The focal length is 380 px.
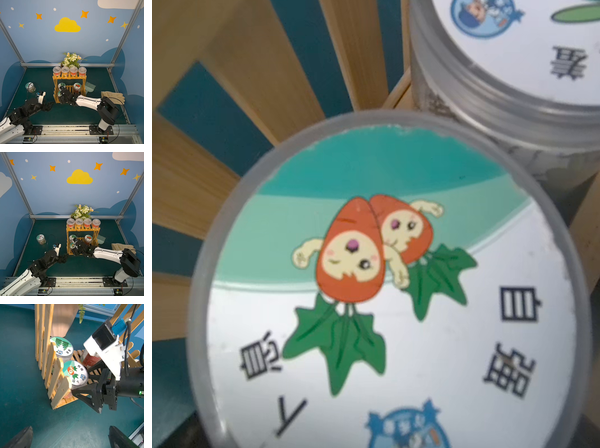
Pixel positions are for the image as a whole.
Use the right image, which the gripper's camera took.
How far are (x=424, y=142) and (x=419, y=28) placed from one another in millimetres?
32

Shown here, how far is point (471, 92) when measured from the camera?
9.0cm

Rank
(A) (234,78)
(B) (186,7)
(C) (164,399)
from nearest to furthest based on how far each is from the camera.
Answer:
(B) (186,7) → (A) (234,78) → (C) (164,399)

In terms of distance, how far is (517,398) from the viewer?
0.071 m

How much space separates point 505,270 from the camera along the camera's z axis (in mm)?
77

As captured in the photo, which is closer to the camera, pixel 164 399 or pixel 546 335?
pixel 546 335

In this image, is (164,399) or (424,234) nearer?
(424,234)

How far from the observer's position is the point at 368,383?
73 millimetres

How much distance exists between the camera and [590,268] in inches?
6.39

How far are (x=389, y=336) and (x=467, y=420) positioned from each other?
0.065ft

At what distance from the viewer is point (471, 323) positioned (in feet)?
0.246

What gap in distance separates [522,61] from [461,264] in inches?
1.82

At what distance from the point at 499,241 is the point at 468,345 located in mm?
20

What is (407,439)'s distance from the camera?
0.232 ft

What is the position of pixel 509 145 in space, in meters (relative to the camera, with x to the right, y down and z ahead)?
(0.033, -0.018, 0.093)

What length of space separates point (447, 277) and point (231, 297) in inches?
1.75

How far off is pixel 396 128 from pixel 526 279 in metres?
0.040

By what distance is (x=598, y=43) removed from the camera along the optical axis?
0.280ft

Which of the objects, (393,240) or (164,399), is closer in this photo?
(393,240)

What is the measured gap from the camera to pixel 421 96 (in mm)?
114

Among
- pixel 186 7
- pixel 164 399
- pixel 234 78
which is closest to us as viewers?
pixel 186 7

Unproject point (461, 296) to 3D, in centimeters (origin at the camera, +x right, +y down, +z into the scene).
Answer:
(1.7, 1.3, 7.6)

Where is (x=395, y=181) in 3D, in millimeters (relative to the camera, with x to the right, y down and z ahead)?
(4, -9, 81)
